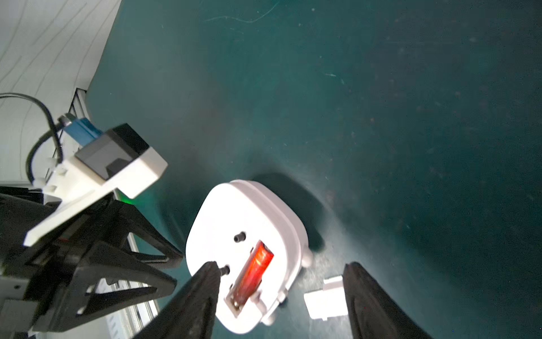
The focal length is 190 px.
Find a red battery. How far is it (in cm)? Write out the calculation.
Pixel: (257, 273)
Edges: (241, 270), (261, 282)
Size in the image = sqrt((261 - 241)^2 + (282 - 270)^2) = 23 px
Real size: about 1.6 cm
Distance = focal length * real size / size in the image = 190 * 1.6 / 23 = 13.2 cm
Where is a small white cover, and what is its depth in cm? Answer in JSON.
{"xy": [325, 296], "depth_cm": 14.9}
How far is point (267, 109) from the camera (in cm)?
18.7
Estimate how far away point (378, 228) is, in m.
0.136
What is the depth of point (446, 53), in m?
0.125
